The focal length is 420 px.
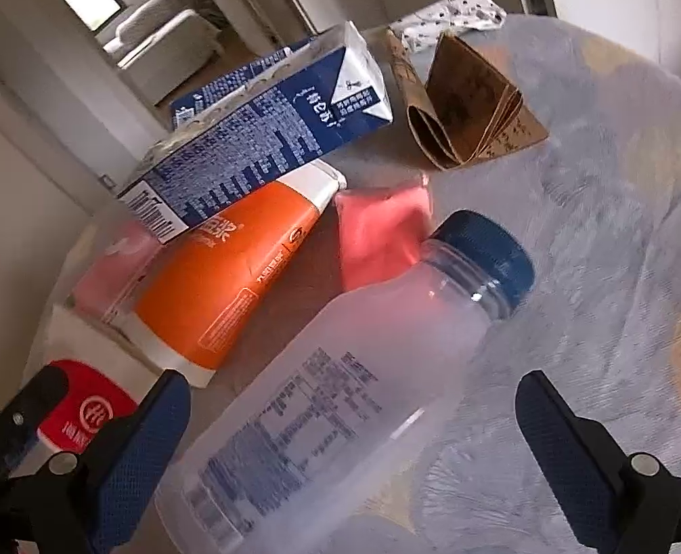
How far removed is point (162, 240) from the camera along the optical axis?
20.1cm

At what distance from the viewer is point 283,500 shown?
110 mm

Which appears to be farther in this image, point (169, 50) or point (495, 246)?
point (169, 50)

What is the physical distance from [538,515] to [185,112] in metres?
0.282

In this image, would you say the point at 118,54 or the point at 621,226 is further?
the point at 118,54

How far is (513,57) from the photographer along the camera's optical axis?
226mm

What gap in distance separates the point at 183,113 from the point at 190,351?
0.521 ft

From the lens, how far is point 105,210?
0.381 m

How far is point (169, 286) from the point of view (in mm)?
180

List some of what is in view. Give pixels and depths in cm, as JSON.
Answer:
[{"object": "pink wrapper", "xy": [385, 232], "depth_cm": 16.7}, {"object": "blue cap", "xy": [497, 260], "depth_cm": 13.0}]

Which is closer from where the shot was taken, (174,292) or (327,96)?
(327,96)

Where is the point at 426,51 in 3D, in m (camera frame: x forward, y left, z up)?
(0.271, -0.062, 0.166)

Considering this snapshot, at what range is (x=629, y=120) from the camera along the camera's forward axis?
0.164 metres

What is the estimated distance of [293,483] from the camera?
0.111m

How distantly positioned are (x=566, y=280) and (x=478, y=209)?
55 millimetres

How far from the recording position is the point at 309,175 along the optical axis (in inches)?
7.00

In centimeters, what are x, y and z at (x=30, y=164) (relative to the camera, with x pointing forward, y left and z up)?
(83.0, 80.6, 28.0)

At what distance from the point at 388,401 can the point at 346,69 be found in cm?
11.6
